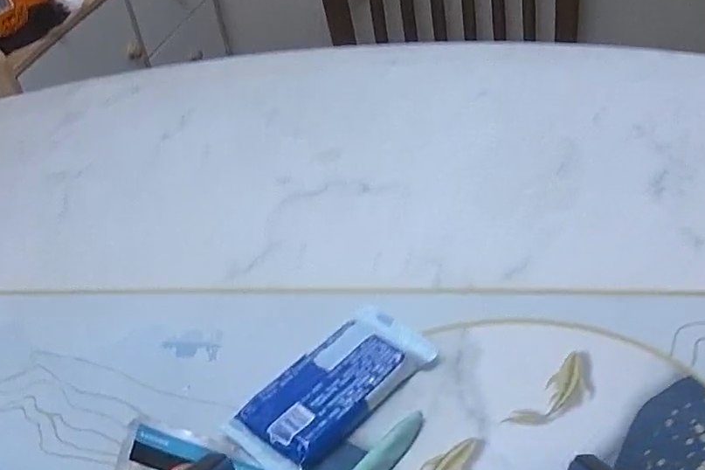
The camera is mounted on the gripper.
[request] Can you estimate how long the blue wrapper near (329, 392) is?
[reply] About 9.4 cm
[request] Distance of the blue wrapper near (329, 392) from the lens?
[reply] About 28.6 cm
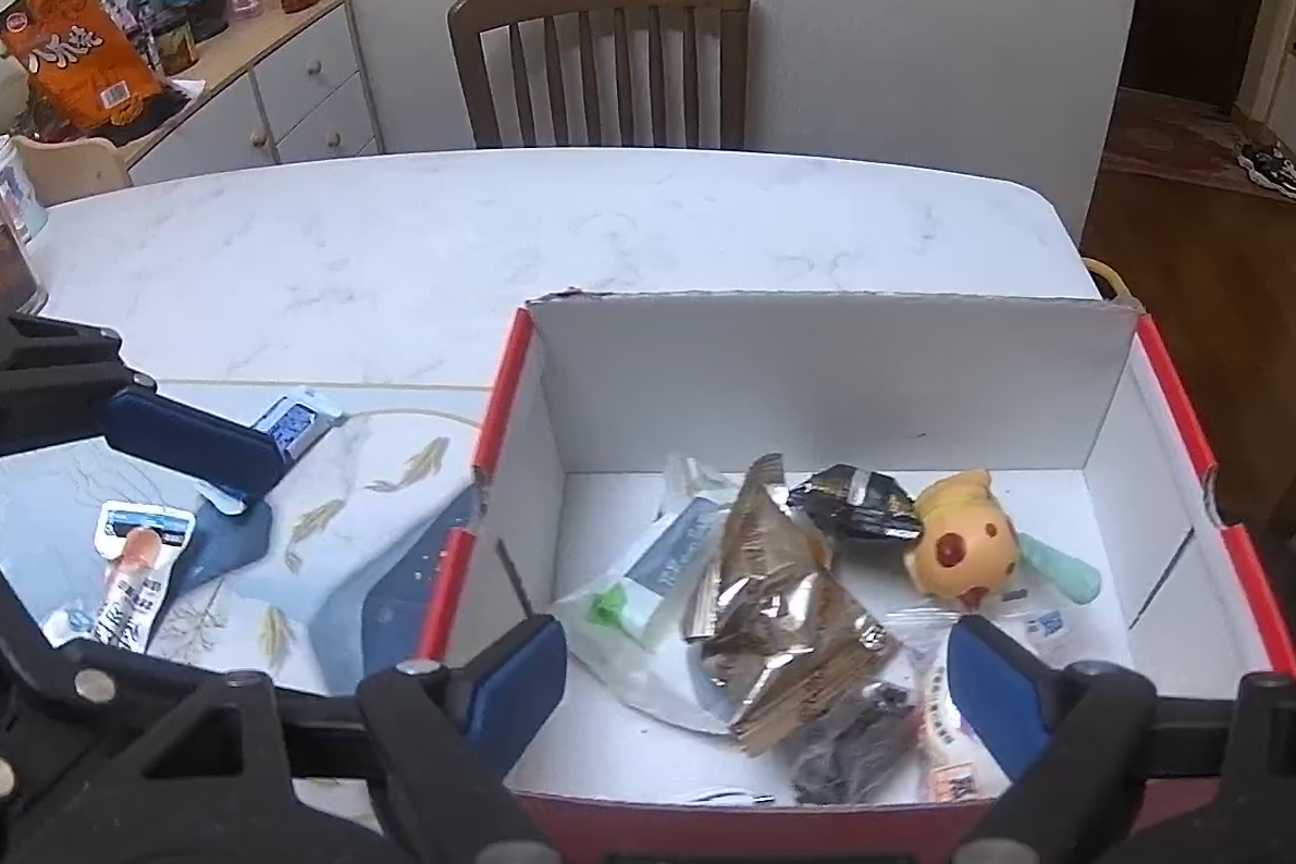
[request] Distance of the yellow duck toy from the lens?
[reply] About 30.3 cm
